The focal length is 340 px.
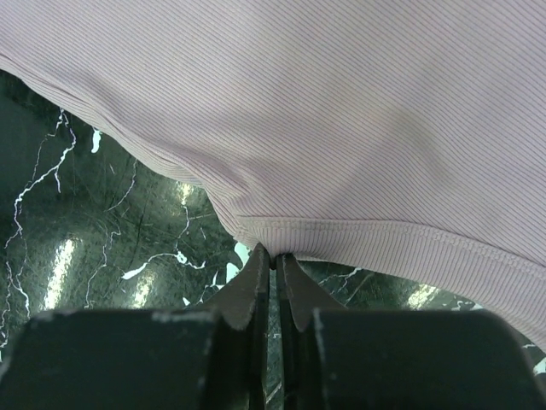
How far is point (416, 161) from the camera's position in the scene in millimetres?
129

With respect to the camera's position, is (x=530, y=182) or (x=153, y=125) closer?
(x=530, y=182)

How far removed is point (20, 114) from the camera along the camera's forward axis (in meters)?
0.160

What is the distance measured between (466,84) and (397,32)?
3.0 cm

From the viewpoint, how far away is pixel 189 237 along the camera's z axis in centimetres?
16.3

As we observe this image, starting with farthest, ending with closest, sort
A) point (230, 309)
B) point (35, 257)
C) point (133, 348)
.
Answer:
point (35, 257), point (230, 309), point (133, 348)

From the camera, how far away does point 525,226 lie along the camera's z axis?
12.7cm

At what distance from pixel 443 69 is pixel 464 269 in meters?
0.078

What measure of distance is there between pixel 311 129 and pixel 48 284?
0.175m

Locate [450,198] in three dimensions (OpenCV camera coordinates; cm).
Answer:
(6.9, -0.4, 13.1)

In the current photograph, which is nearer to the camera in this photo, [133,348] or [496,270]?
[133,348]

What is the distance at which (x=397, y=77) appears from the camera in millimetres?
120

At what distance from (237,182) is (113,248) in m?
0.084

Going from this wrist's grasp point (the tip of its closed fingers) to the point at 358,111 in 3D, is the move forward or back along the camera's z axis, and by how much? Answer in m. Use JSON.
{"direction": "back", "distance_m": 0.023}

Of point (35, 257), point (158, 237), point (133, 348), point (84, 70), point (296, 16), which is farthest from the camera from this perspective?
point (35, 257)

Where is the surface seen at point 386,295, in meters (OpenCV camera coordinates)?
(0.051, 0.040, 0.153)

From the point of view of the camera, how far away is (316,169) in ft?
0.439

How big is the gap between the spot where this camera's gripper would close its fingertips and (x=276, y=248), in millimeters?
7

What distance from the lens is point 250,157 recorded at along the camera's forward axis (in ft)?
0.449

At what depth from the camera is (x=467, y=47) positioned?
4.45 inches

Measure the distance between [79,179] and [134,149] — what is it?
0.135 ft

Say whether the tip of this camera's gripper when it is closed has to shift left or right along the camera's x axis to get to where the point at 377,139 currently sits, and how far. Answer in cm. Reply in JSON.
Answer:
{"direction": "right", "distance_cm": 4.0}

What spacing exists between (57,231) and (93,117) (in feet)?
0.234

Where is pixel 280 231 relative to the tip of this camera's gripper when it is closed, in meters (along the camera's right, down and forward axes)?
(0.003, -0.010, -0.008)

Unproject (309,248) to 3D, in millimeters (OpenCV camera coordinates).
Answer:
(14, 17, 143)

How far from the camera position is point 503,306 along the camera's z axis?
137mm
